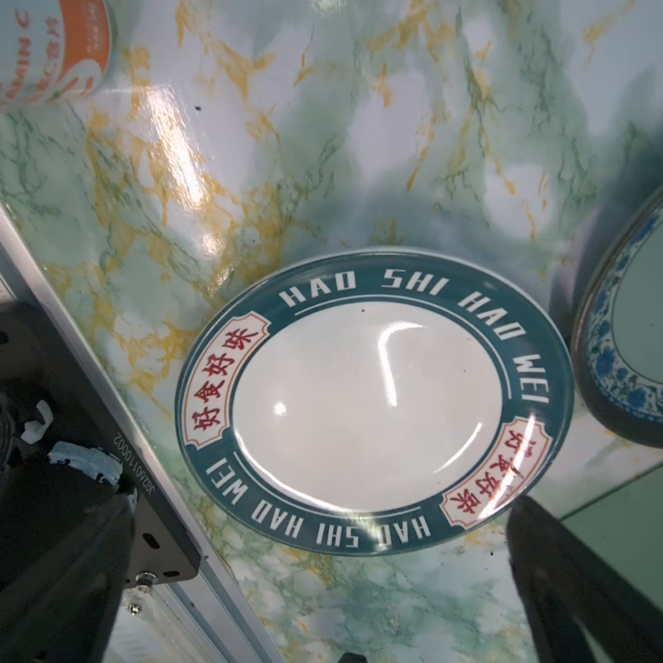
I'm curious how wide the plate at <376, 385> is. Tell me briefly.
The plate at <376, 385>: about 18.1 cm.
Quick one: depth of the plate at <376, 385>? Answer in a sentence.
It's roughly 19.2 cm from the lens.
